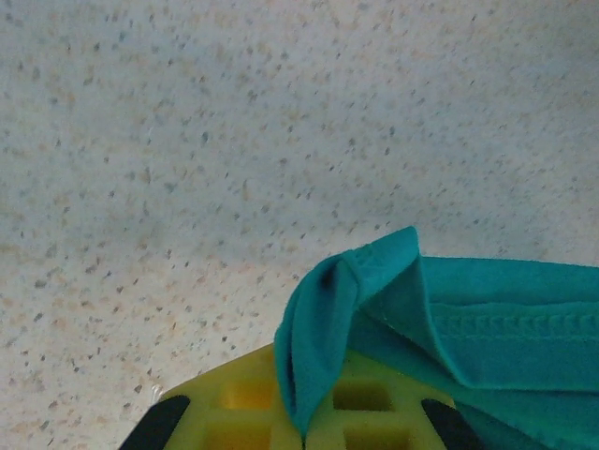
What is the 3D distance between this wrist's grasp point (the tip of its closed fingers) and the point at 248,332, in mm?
69

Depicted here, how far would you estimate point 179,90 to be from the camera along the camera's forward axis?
0.148 meters

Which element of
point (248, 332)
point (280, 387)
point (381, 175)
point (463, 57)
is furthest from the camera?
point (463, 57)

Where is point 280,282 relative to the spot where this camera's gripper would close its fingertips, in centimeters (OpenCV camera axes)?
(-1.0, -0.8, 7.1)

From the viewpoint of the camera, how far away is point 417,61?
20.4cm

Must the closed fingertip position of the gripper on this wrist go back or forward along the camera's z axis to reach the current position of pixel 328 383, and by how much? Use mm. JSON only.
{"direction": "back", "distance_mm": 27}

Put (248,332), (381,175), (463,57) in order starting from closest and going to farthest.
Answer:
(248,332)
(381,175)
(463,57)

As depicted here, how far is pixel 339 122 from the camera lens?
0.180 m

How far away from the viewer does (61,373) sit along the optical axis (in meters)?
0.127

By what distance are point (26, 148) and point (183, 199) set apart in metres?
0.055

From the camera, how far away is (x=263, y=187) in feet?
0.532

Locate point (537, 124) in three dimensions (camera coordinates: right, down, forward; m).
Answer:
(0.164, -0.069, 0.248)

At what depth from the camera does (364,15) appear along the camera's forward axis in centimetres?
18.9

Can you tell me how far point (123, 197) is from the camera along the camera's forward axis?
0.452ft

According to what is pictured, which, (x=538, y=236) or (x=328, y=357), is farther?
(x=538, y=236)

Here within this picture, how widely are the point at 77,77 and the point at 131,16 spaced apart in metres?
0.033

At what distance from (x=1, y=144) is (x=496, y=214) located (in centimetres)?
24.9

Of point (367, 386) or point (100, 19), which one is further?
point (100, 19)

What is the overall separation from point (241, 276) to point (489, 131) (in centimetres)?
17.9

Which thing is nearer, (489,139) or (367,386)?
(367,386)

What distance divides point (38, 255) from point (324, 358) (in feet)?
0.370

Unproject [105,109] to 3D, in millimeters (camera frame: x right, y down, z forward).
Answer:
(-73, -43, 136)

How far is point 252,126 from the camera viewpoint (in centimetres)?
16.1

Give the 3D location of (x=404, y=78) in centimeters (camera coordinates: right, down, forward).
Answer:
(5.8, -8.0, 19.9)

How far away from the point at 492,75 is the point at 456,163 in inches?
2.72

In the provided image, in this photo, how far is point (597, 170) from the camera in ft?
0.915

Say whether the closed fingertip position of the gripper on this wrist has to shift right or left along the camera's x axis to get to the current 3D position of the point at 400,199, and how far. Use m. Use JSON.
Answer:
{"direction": "right", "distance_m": 0.053}
